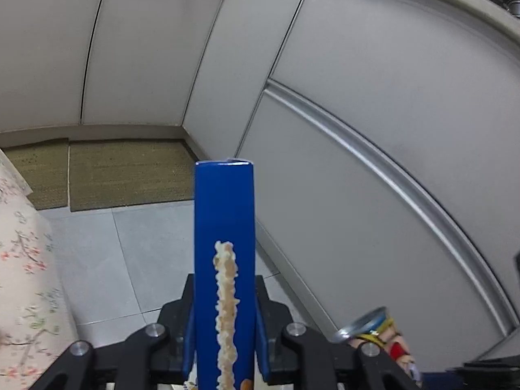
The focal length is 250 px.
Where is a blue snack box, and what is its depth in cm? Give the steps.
Pixel: (225, 208)
Opposite edges: (194, 316), (255, 316)
Size in pixels = 255 − 194 = 61 px
Actual size ≈ 2.3 cm
Distance = focal length × actual size ÷ size in pixels = 250 × 2.3 ÷ 61 = 9.4 cm
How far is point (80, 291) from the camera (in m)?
0.427
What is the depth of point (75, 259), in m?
0.474
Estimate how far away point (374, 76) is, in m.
0.317
